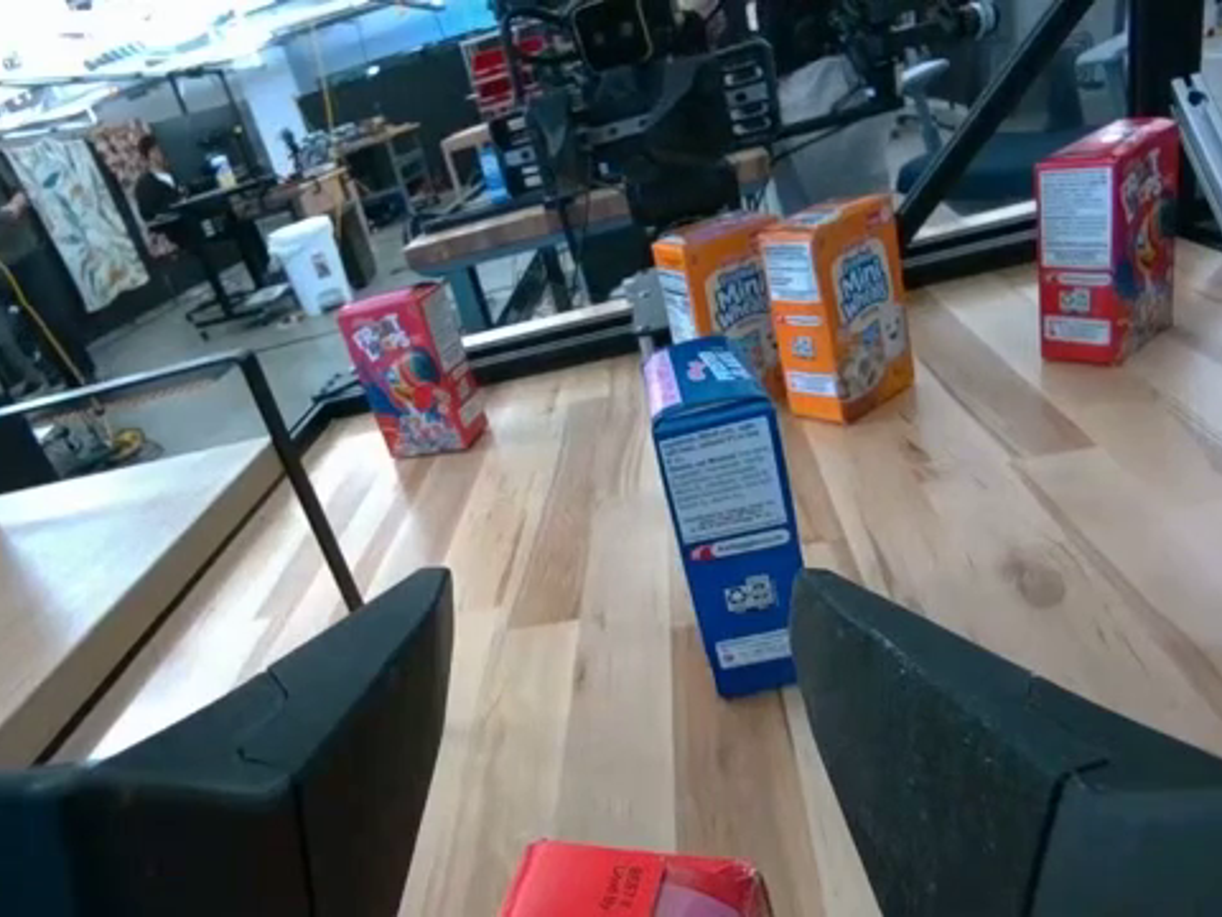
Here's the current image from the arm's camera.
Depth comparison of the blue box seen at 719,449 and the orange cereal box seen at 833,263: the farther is the orange cereal box.
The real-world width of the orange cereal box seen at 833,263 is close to 8.1 cm.
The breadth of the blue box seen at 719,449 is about 4.0 cm.
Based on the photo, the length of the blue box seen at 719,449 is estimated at 13.9 cm.
